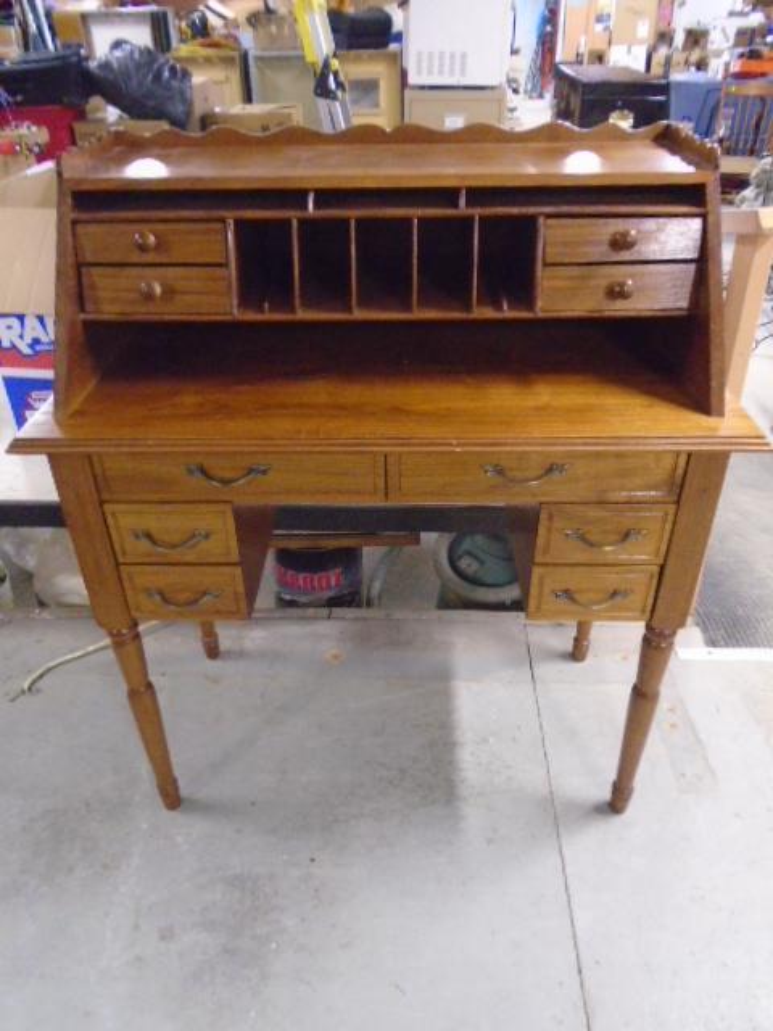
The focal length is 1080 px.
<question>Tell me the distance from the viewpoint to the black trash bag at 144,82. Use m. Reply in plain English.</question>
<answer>The black trash bag at 144,82 lies at roughly 4.03m from the camera.</answer>
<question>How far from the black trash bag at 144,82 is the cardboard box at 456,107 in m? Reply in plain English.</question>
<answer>In the real scene, the cardboard box at 456,107 and the black trash bag at 144,82 are separated by 1.21m, point to point.</answer>
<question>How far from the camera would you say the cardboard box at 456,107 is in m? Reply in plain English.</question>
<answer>The range from the camera to the cardboard box at 456,107 is 4.27m.</answer>
